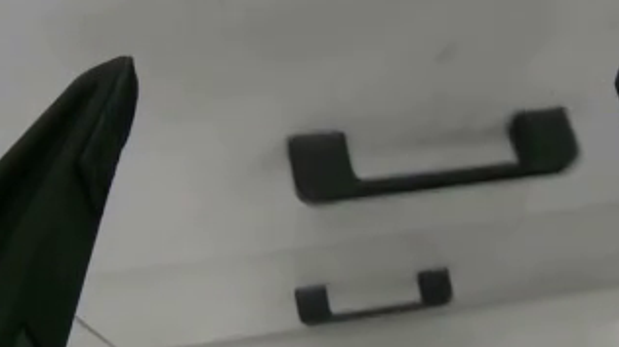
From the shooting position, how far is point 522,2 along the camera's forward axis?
175 mm

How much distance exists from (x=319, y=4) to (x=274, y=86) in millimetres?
35

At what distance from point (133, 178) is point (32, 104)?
0.180 feet

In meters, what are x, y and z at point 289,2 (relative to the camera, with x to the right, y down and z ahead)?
(-0.005, -0.043, 0.159)

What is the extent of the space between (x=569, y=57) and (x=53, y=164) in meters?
0.17

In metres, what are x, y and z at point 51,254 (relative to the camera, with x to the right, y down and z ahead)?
(-0.036, 0.011, 0.093)

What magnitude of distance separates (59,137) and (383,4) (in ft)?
0.31

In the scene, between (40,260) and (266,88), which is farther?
(266,88)

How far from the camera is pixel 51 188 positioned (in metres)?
0.09

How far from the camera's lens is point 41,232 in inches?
3.51

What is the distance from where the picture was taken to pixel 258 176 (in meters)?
0.24

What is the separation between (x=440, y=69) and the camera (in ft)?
0.64

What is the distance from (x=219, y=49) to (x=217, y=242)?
0.447 ft

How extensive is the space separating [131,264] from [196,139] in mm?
111

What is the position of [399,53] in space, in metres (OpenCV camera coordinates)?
(0.027, -0.036, 0.185)

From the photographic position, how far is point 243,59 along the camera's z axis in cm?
17.6

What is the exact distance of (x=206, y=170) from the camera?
0.743ft

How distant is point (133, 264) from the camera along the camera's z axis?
29.5 centimetres

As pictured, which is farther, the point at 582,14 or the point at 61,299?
the point at 582,14

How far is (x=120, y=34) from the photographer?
0.16 m

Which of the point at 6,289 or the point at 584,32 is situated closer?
the point at 6,289
